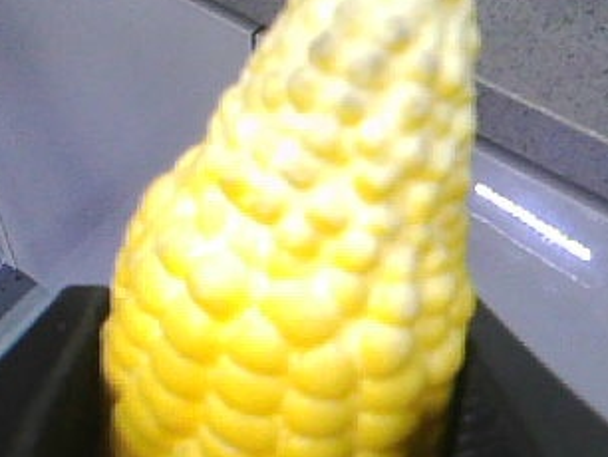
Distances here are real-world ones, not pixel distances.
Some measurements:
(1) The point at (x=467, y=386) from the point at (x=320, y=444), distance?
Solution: 1.6 cm
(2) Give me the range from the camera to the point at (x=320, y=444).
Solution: 9.7 cm
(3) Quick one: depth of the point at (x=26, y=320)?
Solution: 142.1 cm
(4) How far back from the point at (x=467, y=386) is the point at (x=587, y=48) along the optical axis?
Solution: 44.7 cm
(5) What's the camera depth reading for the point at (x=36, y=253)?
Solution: 123.8 cm
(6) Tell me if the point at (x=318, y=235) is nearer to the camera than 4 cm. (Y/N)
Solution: N
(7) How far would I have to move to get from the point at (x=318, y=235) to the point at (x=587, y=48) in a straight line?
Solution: 49.2 cm
